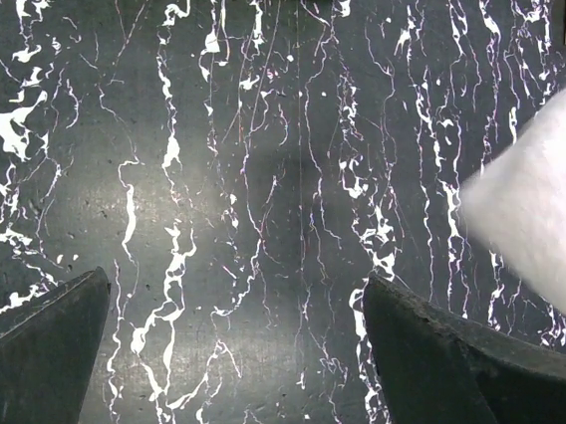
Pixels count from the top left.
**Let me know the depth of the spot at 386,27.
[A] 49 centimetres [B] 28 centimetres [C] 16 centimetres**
A

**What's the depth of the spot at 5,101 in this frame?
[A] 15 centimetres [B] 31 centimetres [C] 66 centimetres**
B

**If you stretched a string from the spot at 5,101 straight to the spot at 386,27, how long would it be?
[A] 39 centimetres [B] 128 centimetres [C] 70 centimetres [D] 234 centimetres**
A

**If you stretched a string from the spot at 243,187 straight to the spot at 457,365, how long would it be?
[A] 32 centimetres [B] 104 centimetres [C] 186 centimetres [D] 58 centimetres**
A

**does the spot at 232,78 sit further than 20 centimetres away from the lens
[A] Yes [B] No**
A

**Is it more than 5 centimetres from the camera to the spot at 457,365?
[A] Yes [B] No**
A

